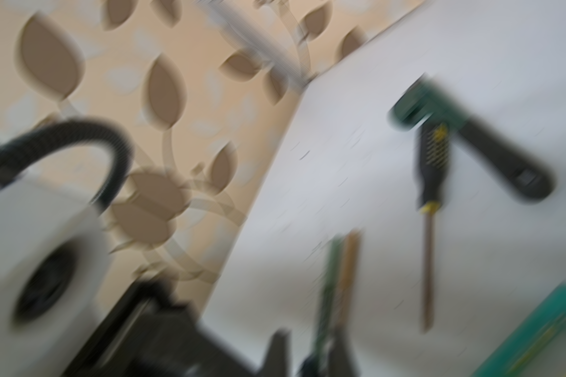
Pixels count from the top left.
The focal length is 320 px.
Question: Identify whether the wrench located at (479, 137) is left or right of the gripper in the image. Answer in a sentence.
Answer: To reach the wrench located at (479, 137), the hand has to go right.

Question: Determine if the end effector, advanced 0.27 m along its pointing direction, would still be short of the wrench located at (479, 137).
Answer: no

